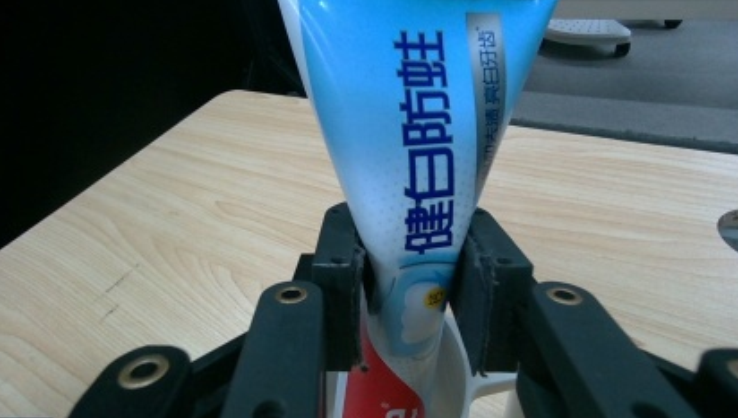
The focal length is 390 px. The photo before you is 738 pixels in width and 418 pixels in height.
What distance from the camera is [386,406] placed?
96 mm

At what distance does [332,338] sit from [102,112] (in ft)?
4.907

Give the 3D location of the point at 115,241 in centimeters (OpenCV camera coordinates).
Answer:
(-22.1, 2.8, 33.8)

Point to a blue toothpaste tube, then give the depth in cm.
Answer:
(412, 146), 7.2 cm

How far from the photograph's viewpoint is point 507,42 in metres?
0.070

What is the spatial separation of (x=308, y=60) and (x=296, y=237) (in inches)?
9.63

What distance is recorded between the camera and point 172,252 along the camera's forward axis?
1.035ft

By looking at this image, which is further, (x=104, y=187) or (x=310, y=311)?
(x=104, y=187)

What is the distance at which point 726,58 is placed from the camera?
150.5cm

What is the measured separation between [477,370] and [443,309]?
0.049 feet

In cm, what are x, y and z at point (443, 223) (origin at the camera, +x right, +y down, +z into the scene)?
(1.5, 0.3, 7.9)

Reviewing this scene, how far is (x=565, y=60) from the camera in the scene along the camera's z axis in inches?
66.58

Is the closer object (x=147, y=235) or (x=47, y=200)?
(x=147, y=235)

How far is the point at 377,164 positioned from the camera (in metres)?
0.073

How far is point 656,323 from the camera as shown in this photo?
0.212 metres

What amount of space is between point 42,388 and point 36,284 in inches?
4.27

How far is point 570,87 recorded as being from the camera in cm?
153.0

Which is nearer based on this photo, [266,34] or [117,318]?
[117,318]
